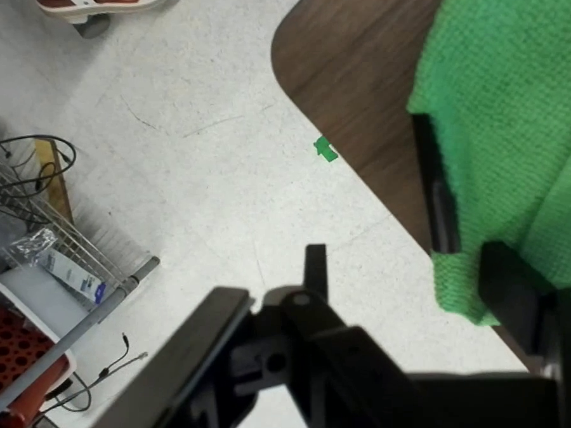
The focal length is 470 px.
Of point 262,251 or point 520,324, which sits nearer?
point 520,324

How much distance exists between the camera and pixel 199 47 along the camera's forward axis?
38.02 inches

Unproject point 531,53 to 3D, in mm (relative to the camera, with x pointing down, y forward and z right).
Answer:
(-46, 126, 70)

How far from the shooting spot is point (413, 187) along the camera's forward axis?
16.2cm

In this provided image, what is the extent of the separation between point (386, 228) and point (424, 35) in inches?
35.92

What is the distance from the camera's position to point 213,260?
49.38 inches

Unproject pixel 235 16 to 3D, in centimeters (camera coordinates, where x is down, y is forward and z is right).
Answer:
(-37.6, 90.5, -9.3)

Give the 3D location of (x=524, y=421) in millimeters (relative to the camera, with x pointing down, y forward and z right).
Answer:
(35, 75, 41)

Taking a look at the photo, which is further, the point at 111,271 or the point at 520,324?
the point at 111,271

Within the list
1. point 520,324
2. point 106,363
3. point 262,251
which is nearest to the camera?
point 520,324

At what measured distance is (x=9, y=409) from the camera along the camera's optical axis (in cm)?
100.3

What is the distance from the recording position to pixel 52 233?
118.8 cm

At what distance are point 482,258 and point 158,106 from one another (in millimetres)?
1021

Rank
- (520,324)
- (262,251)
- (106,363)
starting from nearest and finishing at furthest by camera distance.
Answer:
(520,324), (262,251), (106,363)

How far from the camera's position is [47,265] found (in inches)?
48.94

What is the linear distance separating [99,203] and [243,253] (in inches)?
16.33

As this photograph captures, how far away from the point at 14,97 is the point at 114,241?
16.85 inches

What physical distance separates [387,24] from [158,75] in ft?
3.184

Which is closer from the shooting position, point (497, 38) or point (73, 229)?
point (497, 38)

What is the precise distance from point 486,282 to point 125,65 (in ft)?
3.464

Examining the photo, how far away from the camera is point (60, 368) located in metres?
1.161

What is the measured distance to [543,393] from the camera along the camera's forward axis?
0.081 meters

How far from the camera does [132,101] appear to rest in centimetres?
109.3
